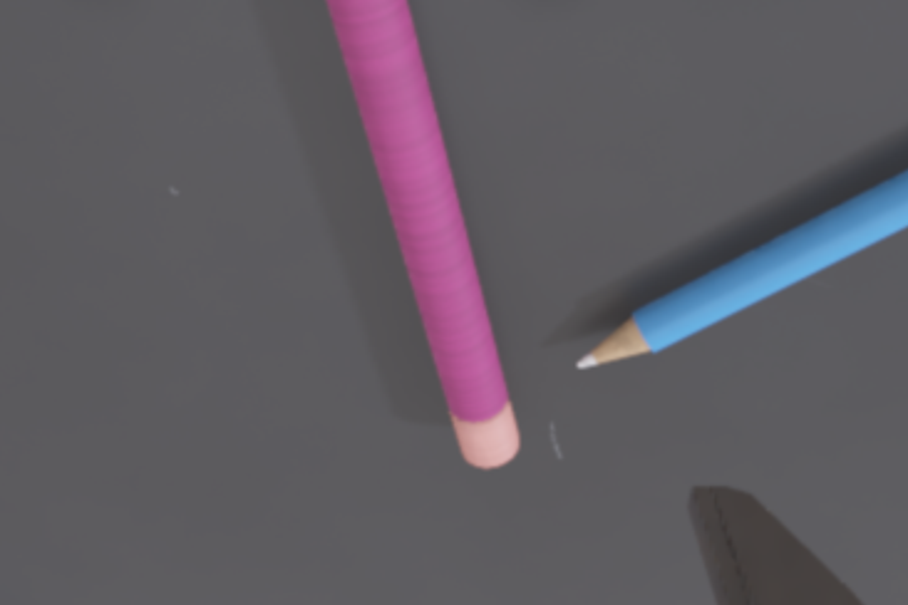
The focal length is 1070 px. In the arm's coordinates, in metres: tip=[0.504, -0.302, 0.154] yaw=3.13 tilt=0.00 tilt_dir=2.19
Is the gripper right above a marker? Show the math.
Marker: at (403, 130)
Going straight down, the gripper lands at: (309, 154)
Offset right in the image ≈ 0.017 m
Offset up in the image ≈ 0.013 m
Image right, in the arm's axes = (cos(yaw), sin(yaw)) = (cos(3.13), sin(3.13)) = (-1.000, 0.012)
Image up, in the arm's axes = (-sin(yaw), cos(yaw)) = (-0.012, -1.000)
Move = offset right · image right + offset up · image up = 0.017 · (-1.000, 0.012) + 0.013 · (-0.012, -1.000) = (-0.017, -0.013) m
New position = tip + move = (0.504, -0.302) + (-0.017, -0.013) = (0.487, -0.315) m
Distance to move = √((-0.017)² + (-0.013)²) = 0.021 m
Lined up (within 0.02 m)? 0.021 ≥ 0.02, so no
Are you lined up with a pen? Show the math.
Pen: at (901, 202)
Going straight down, the gripper lands at: (309, 154)
Offset right in the image ≈ 0.109 m
Offset up in the image ≈ -0.005 m
Image right, in the arm's axes = (cos(yaw), sin(yaw)) = (cos(3.13), sin(3.13)) = (-1.000, 0.012)
Image up, in the arm's axes = (-sin(yaw), cos(yaw)) = (-0.012, -1.000)
Move = offset right · image right + offset up · image up = 0.109 · (-1.000, 0.012) + (-0.005) · (-0.012, -1.000) = (-0.109, 0.006) m
New position = tip + move = (0.504, -0.302) + (-0.109, 0.006) = (0.395, -0.296) m
Distance to move = √((-0.109)² + 0.006²) = 0.109 m
Lined up (within 0.02 m)? 0.109 ≥ 0.02, so no
